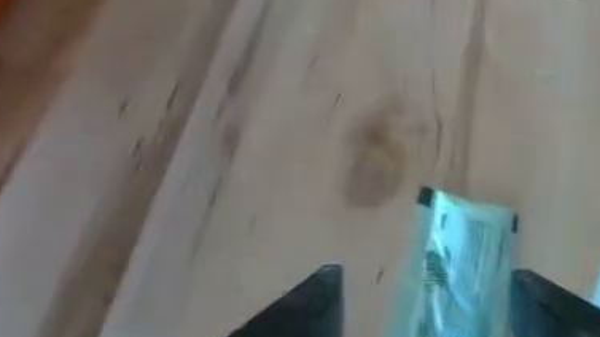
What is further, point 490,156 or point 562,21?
point 562,21

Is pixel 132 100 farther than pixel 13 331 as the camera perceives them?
Yes

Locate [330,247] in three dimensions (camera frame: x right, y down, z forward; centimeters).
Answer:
(1.0, 2.5, 16.0)

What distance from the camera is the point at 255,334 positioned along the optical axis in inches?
2.92

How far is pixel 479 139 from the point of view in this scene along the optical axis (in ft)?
0.58

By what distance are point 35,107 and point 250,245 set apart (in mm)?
86

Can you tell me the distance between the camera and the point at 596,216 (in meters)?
0.16

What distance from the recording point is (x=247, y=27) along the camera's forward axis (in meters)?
0.20

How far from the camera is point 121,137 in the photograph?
0.591ft

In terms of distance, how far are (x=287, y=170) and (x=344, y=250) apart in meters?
0.03

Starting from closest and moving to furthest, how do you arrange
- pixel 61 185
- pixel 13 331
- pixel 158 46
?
pixel 13 331 → pixel 61 185 → pixel 158 46

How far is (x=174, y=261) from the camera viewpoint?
160 millimetres

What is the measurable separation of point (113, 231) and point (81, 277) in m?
0.02

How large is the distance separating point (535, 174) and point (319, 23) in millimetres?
98

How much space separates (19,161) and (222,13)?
0.09 meters

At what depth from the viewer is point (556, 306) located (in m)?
0.08

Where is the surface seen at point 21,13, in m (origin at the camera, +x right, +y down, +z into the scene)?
(-0.097, -0.054, 0.205)

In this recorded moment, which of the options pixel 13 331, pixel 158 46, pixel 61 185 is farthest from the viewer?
pixel 158 46

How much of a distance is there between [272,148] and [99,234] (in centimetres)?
5.9

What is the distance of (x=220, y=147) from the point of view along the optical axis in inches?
6.99

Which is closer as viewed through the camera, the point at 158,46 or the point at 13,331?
the point at 13,331

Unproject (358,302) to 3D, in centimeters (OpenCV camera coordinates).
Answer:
(1.8, 4.0, 15.2)

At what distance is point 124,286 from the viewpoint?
0.16 m
